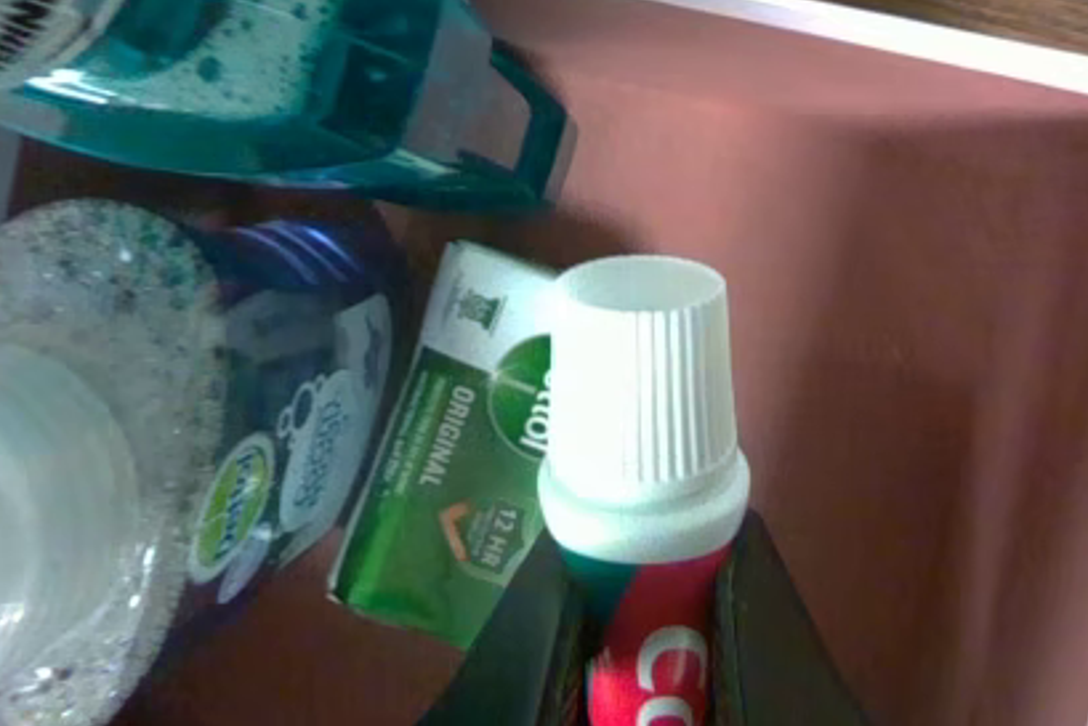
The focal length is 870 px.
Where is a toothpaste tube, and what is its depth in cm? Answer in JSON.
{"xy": [647, 469], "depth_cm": 7.7}
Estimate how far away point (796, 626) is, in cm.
6.9
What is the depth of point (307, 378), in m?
0.16
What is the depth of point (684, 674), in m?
0.08
